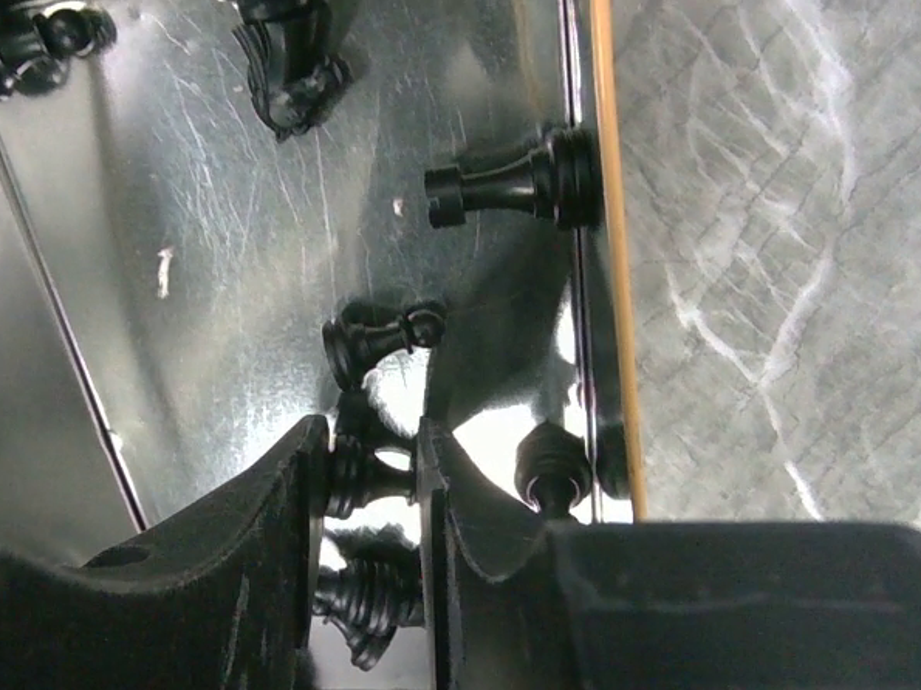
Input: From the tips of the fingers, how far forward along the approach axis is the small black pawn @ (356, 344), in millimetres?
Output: 8 millimetres.
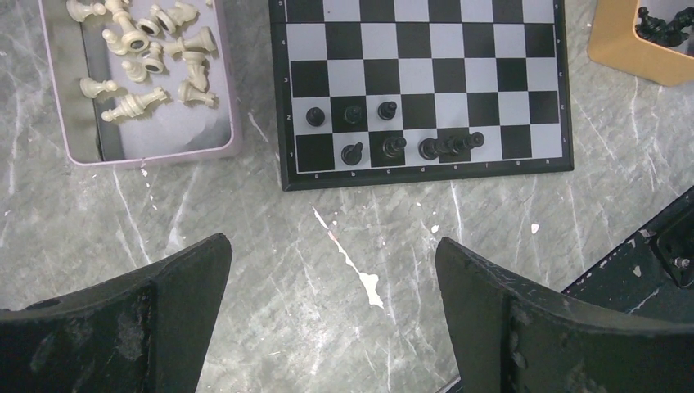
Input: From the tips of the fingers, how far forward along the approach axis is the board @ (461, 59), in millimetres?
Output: 222 millimetres.
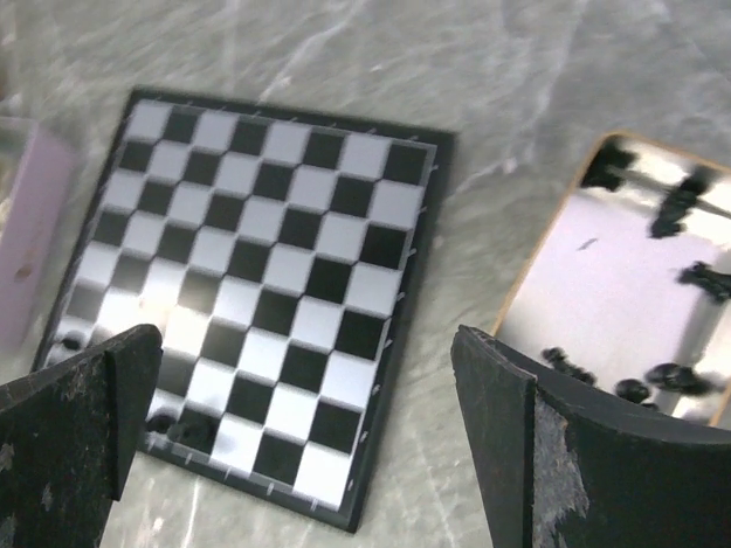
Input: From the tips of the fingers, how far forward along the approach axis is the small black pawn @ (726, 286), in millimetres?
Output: 114 millimetres.
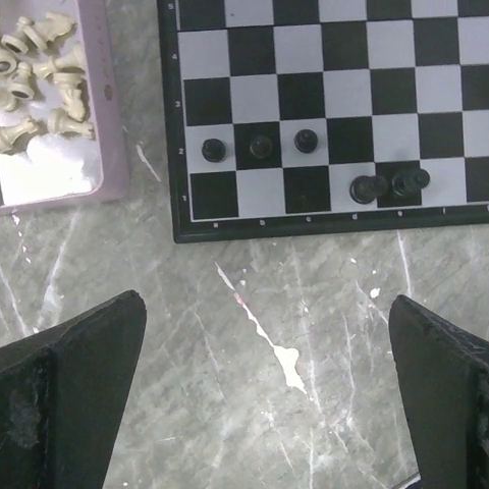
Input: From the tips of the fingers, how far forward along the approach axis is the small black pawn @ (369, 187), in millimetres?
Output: 126 millimetres.
